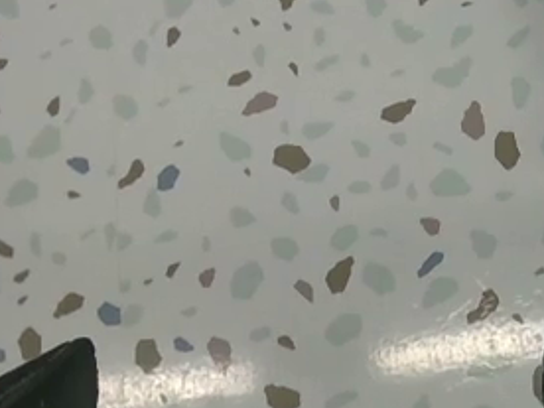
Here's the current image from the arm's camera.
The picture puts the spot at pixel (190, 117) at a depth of forty-five centimetres.
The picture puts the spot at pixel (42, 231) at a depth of forty-five centimetres.
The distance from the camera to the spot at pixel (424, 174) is forty centimetres.
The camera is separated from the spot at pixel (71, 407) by thirteen centimetres.
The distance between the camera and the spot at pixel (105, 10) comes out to forty-nine centimetres.
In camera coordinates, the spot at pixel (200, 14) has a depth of forty-seven centimetres.
